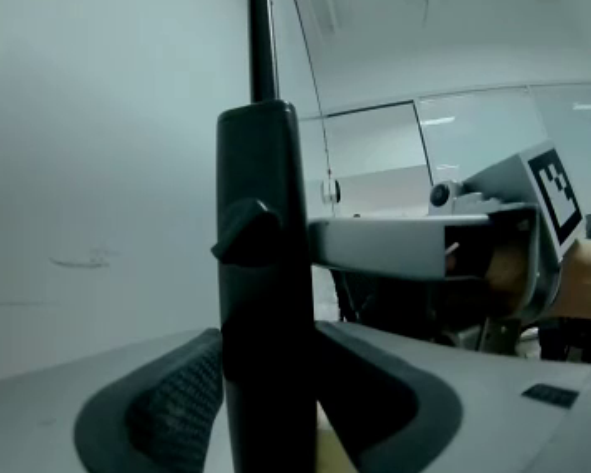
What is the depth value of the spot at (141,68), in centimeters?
About 44.5 cm from the camera.
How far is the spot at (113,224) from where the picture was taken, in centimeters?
The spot at (113,224) sits about 39.6 cm away.
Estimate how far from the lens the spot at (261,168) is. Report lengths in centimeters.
About 9.8 cm from the camera.
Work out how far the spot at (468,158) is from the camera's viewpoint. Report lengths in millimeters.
The depth is 1805 mm.
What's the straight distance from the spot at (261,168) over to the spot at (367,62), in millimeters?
Approximately 2549 mm.
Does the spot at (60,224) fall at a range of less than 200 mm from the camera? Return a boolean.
False
